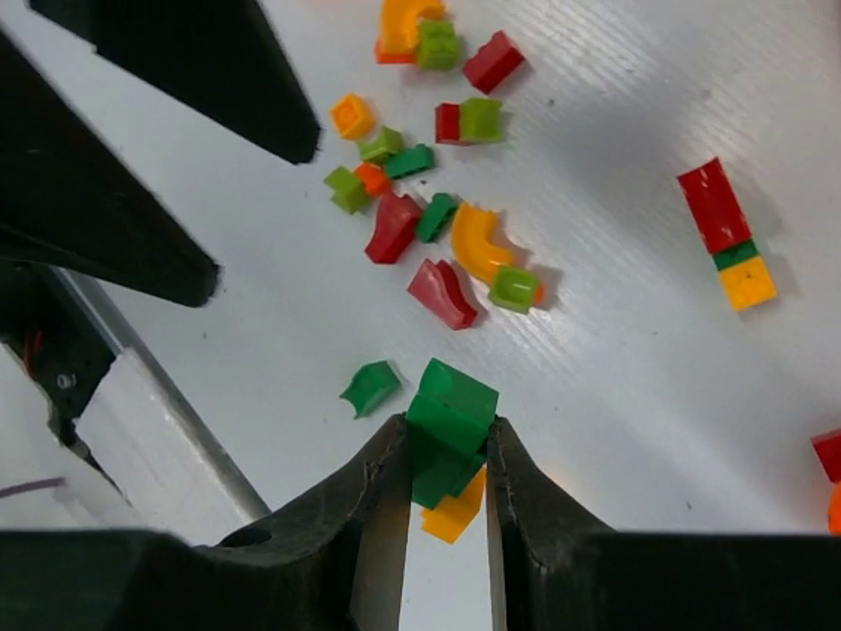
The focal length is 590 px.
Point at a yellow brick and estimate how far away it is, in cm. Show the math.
Location: (749, 287)
Edges: (726, 293), (768, 275)
Size in pixels = sqrt((768 - 726)^2 + (293 - 275)^2) = 46 px
Real size: about 1.6 cm
Depth = focal length * real size / size in pixels = 590 * 1.6 / 46 = 20.5 cm
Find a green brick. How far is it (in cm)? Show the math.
Location: (444, 205)
Edges: (421, 242), (449, 196)
Size in pixels = sqrt((449 - 421)^2 + (242 - 196)^2) = 54 px
Real size: about 2.6 cm
Depth = focal length * real size / size in pixels = 590 * 2.6 / 54 = 28.4 cm
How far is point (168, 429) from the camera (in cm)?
38.7
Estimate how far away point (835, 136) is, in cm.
21.2
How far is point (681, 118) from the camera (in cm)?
23.3
